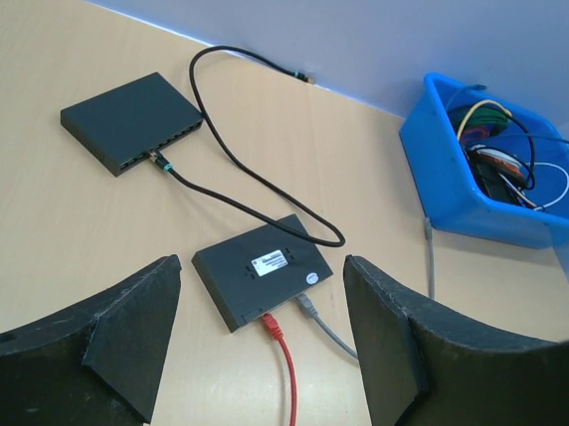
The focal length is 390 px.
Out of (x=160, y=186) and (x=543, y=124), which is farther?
(x=543, y=124)

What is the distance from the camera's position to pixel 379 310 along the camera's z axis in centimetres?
10.0

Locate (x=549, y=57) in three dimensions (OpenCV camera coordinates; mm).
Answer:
(499, -294, 739)

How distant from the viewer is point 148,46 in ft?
2.030

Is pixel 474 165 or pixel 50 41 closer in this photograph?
pixel 50 41

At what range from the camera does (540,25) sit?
682mm

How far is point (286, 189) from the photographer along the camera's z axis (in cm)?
58.9

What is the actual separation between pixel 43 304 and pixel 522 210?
66.1cm

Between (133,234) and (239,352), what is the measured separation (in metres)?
0.181

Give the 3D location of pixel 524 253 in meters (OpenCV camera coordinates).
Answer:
(0.482, 0.082, 0.782)

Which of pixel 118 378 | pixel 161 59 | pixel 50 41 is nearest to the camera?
pixel 118 378

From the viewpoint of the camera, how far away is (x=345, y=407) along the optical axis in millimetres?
451

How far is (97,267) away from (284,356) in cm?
23.2

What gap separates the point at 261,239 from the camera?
491mm

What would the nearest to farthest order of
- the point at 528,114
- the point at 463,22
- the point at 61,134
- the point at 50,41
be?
the point at 61,134 < the point at 50,41 < the point at 463,22 < the point at 528,114

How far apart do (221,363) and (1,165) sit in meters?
0.326

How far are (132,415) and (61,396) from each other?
3.8 cm

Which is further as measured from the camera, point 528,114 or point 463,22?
point 528,114

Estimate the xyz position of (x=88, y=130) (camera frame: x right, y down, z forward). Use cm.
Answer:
(-23.6, -9.9, 46.3)

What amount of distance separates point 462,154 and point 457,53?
23.1 cm

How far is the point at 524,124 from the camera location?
850 millimetres

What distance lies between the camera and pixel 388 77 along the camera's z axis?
0.771 metres

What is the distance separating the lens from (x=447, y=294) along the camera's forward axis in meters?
0.625
